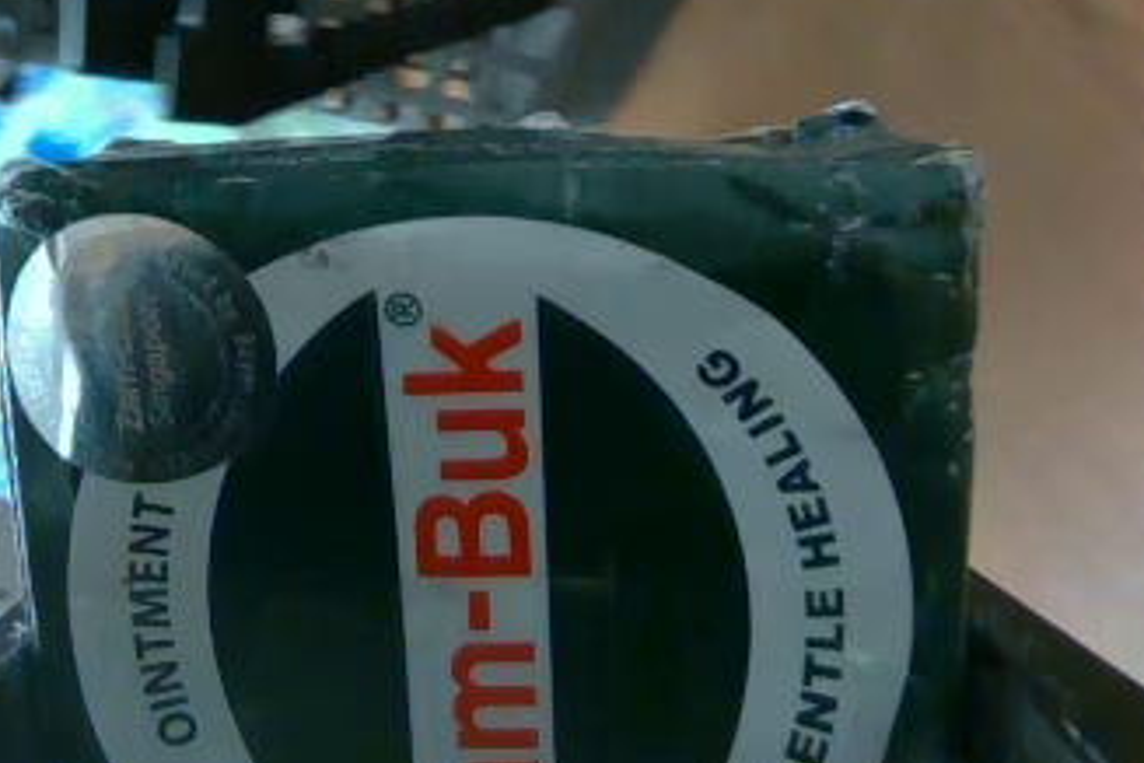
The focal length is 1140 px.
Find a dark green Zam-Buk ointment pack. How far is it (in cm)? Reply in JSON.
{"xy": [488, 400], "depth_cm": 6.8}
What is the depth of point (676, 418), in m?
0.068
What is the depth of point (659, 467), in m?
0.069
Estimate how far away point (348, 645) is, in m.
0.072
